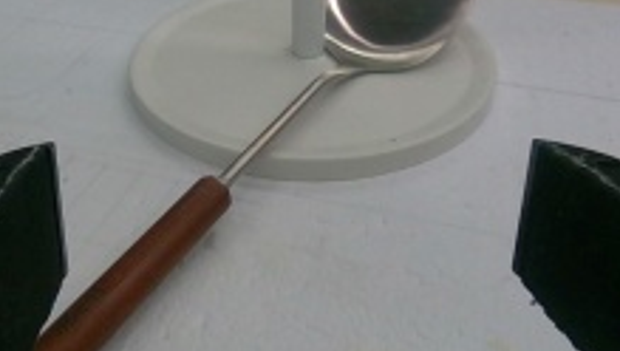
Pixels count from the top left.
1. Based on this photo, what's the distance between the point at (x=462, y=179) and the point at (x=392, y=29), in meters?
0.106
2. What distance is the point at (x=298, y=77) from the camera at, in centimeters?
33.7
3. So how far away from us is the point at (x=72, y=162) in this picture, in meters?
0.293
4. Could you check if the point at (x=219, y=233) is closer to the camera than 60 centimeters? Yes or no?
Yes
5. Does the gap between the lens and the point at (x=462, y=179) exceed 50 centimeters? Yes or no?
No
